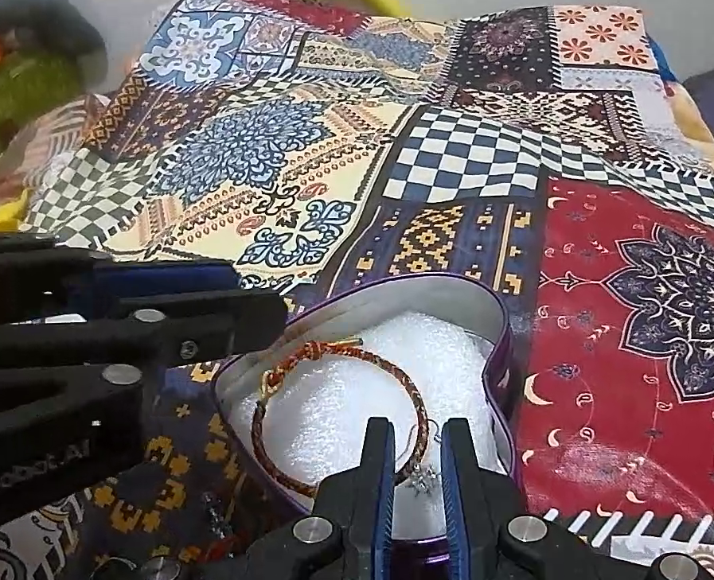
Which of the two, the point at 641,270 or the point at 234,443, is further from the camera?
the point at 641,270

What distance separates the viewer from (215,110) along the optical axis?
0.473 m

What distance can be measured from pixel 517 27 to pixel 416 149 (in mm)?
437

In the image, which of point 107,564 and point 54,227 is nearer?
point 107,564

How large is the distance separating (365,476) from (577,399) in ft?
0.323

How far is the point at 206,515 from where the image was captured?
15.5 centimetres

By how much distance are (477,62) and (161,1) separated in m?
1.253

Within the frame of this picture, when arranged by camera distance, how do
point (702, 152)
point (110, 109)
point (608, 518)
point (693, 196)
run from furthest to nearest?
point (110, 109)
point (702, 152)
point (693, 196)
point (608, 518)

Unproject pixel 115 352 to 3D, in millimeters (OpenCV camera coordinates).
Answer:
(-50, 12, 91)

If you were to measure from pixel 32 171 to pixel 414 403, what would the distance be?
107.1 centimetres

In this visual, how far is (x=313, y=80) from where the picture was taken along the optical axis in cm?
52.3

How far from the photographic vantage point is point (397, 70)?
540 millimetres

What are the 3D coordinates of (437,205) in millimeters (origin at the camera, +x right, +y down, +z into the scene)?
(42, -45, 255)

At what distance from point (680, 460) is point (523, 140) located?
0.233 meters

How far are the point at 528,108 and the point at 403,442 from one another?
47.0cm

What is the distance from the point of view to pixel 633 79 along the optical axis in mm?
483

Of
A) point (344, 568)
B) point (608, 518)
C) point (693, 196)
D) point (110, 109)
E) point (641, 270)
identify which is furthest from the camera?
point (110, 109)

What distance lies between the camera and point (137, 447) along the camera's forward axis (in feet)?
0.259

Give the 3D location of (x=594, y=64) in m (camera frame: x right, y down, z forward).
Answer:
(0.282, -0.283, 0.507)

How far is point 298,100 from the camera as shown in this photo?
36.1cm

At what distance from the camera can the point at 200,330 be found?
0.381 ft

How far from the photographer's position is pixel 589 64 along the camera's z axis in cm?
51.0

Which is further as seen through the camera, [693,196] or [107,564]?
[693,196]
